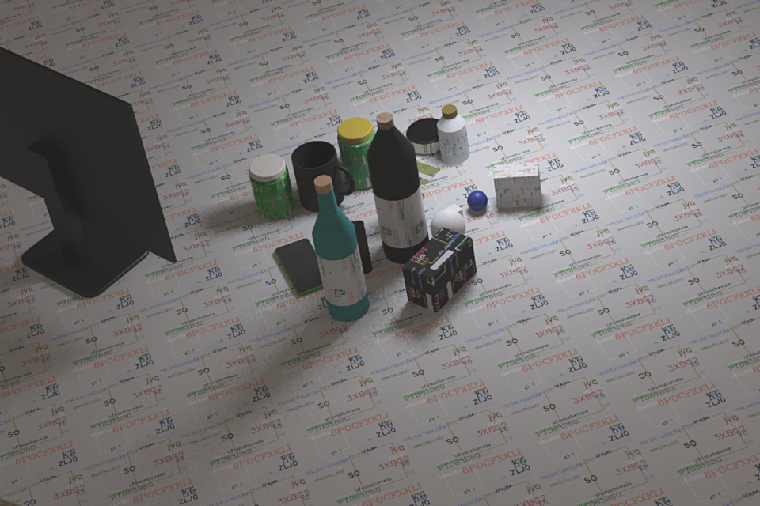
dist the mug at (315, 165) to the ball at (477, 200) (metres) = 0.34
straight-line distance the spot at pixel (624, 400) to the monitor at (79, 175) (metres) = 1.07
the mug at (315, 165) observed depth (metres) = 3.45
